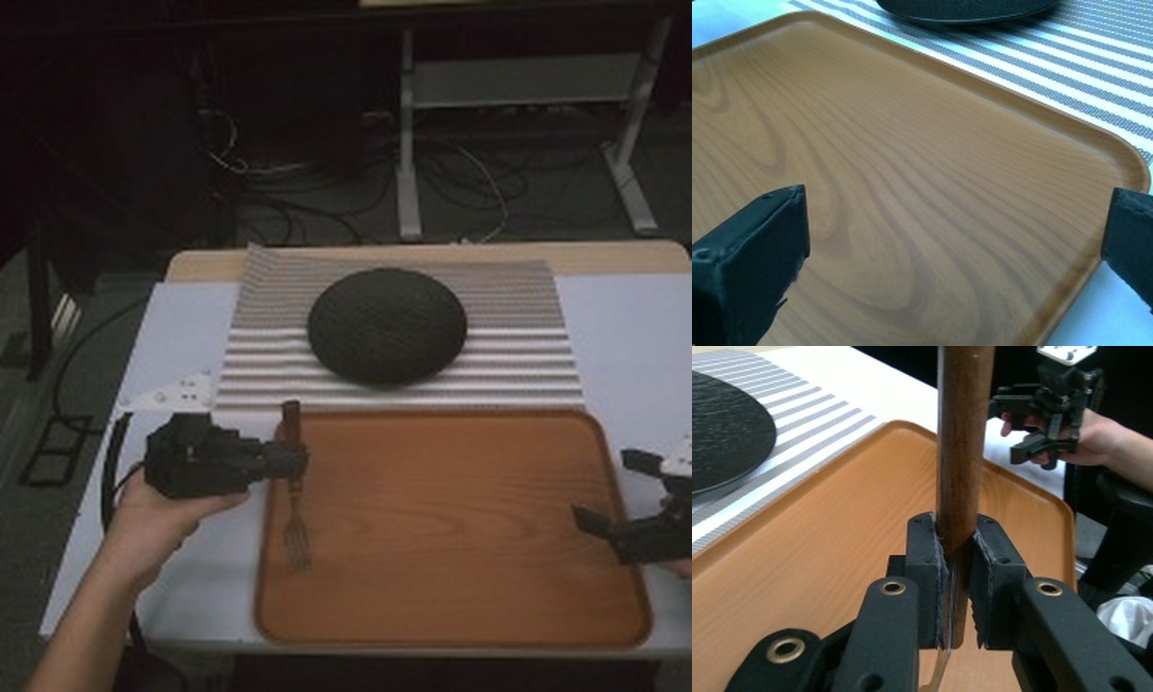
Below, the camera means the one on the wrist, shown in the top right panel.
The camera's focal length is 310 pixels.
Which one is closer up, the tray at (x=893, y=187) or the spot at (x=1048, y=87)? Pretty sure it's the tray at (x=893, y=187).
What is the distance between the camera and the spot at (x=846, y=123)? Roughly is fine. Looks like 22cm.
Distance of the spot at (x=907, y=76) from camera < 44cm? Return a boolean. True
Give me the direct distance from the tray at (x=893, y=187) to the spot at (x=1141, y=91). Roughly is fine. The distance is about 19cm.
